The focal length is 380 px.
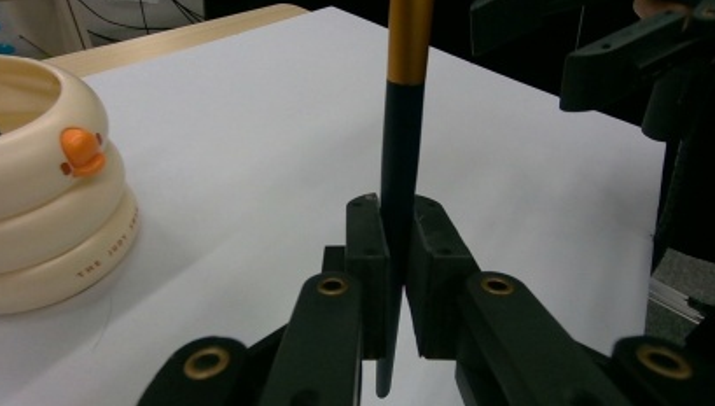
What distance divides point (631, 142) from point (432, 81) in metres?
0.241

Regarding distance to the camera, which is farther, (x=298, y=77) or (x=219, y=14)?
(x=219, y=14)

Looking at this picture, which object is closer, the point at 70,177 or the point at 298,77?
the point at 70,177

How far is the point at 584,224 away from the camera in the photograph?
1.046 ft

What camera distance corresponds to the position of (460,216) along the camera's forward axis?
11.88 inches

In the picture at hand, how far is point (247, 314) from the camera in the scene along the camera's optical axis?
0.215 metres

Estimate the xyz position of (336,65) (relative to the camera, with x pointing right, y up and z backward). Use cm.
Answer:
(-2.5, 16.8, -46.2)

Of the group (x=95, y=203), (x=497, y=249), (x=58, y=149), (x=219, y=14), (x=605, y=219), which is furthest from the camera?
(x=219, y=14)

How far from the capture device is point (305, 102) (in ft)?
1.276

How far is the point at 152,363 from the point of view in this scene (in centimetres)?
18.8

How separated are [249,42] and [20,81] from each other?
30.6cm

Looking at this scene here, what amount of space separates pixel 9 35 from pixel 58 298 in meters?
2.148

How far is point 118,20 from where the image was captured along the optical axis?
1912 millimetres

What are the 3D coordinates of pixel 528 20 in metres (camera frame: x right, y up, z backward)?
(0.084, 0.090, -0.183)

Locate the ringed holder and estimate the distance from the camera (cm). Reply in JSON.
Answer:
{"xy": [42, 200], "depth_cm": 16.1}

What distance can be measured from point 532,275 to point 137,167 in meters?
0.300

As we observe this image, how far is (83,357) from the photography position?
0.184 metres

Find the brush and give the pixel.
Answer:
(401, 154)

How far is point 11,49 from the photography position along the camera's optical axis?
1575 mm
